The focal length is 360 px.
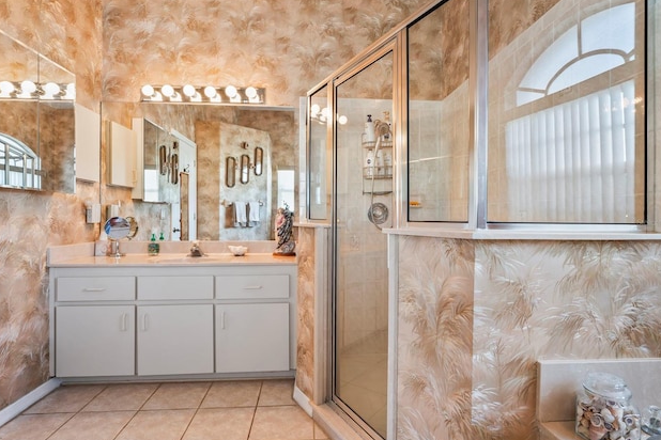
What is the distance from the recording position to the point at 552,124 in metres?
1.49

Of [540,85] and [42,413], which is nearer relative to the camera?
[540,85]

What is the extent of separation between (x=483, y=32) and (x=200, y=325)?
2219 millimetres

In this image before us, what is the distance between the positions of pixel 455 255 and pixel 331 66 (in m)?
2.25

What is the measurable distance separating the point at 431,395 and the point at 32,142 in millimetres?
2457

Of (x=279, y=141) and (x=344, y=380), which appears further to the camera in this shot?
(x=279, y=141)

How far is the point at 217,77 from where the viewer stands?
289 centimetres

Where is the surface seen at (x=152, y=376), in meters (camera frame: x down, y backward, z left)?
(1.03, -2.40, 1.17)

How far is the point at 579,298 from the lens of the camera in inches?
45.7

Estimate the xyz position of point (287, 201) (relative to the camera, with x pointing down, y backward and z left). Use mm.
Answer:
(-148, -2903, 346)

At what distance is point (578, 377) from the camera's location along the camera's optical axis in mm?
1152

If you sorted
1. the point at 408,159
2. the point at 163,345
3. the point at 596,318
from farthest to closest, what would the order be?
the point at 163,345
the point at 408,159
the point at 596,318

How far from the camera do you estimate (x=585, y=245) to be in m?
1.16

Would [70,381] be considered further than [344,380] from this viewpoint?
Yes

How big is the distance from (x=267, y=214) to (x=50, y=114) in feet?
4.91

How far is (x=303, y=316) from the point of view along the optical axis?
217 cm

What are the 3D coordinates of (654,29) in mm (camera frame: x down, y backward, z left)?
(-665, -1264, -1127)

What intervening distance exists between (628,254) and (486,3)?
0.93 m

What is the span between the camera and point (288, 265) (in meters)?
2.45

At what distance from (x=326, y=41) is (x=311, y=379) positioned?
97.6 inches

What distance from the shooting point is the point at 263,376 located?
2481 mm

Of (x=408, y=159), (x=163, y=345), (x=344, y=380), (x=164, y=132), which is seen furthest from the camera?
(x=164, y=132)

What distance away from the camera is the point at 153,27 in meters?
2.83
